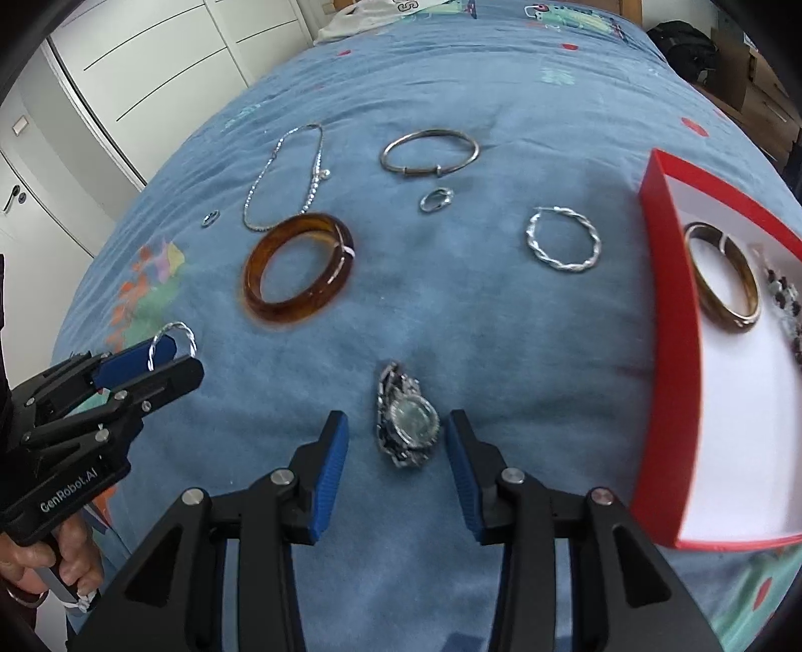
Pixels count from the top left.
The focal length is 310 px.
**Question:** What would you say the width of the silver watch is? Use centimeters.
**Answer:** About 2.4 centimetres.

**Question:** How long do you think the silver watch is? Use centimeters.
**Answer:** About 3.7 centimetres.

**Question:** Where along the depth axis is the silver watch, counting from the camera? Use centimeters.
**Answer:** About 11.6 centimetres.

